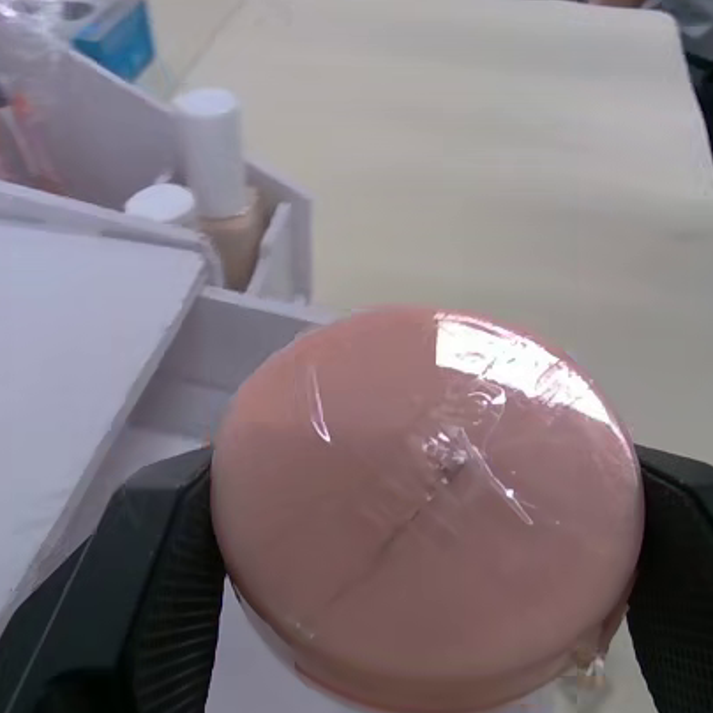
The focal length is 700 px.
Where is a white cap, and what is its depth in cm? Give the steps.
Position in the image: (207, 115)
Opposite edges: (205, 88), (221, 218)
Apparent size = √((221 − 205)² + (218 − 88)²) = 131 px
Actual size ≈ 4.9 cm
Depth = focal length × actual size / apparent size = 700 × 4.9 / 131 = 26.2 cm
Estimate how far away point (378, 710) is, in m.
0.080
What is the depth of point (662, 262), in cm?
39.2
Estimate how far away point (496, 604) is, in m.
0.079
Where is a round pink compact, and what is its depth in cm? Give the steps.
Position in the image: (427, 480)
Opposite edges: (337, 323), (523, 694)
Apparent size = √((523 − 337)² + (694 − 323)²) = 415 px
Actual size ≈ 5.4 cm
Depth = focal length × actual size / apparent size = 700 × 5.4 / 415 = 9.1 cm
